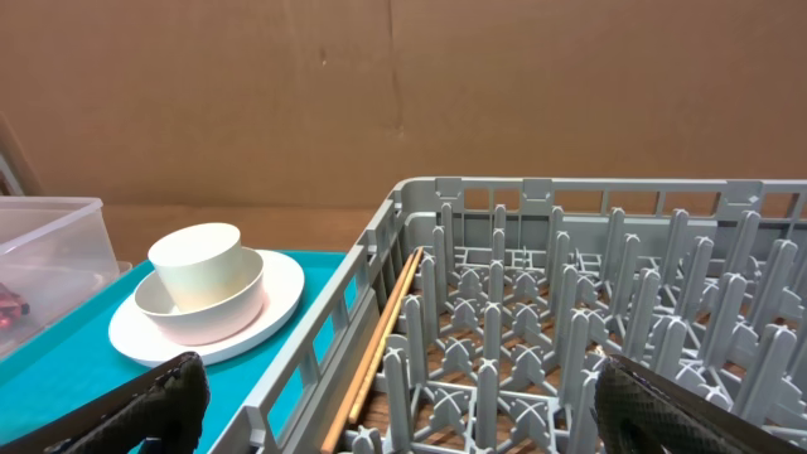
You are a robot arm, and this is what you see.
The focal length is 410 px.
Where would the dish rack at (673,271) land, top or bottom, once the image is given a quarter-turn counterclockwise?
Options: bottom | top
top
If the true camera distance of the wooden chopstick at (334,433) were mistakenly recorded as the distance of the thin wooden stick at (410,276), would the recorded value for the thin wooden stick at (410,276) be too low or too high?
Options: too high | too low
too low
If depth keying removed only the more distant of the thin wooden stick at (410,276) and the wooden chopstick at (334,433), would the wooden chopstick at (334,433) disappear from the picture?
Options: yes | no
no
Compared with the wooden chopstick at (334,433), does the thin wooden stick at (410,276) have more room between it and the photo's bottom edge?
Options: yes | no
yes
